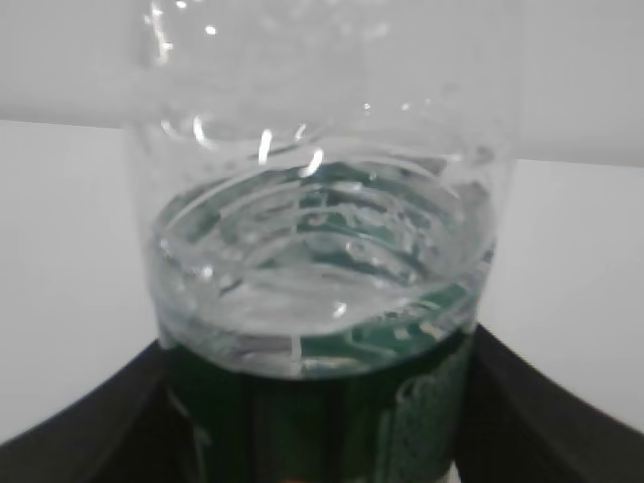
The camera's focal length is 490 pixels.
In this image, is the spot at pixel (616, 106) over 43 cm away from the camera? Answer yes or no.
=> No
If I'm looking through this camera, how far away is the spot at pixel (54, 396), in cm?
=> 17.2 cm
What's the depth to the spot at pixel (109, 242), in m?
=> 0.256 m
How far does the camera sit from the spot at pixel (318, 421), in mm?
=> 68 mm
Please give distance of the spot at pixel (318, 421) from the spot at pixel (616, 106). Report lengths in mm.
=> 301 mm
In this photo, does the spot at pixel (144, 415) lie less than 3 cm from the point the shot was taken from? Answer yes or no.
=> No
